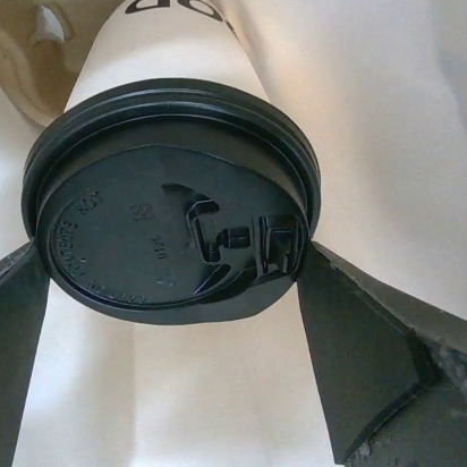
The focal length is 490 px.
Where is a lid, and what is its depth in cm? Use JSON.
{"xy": [171, 195], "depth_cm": 12.6}
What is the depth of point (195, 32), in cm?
17.4
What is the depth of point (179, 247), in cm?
13.5
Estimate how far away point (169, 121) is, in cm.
12.5
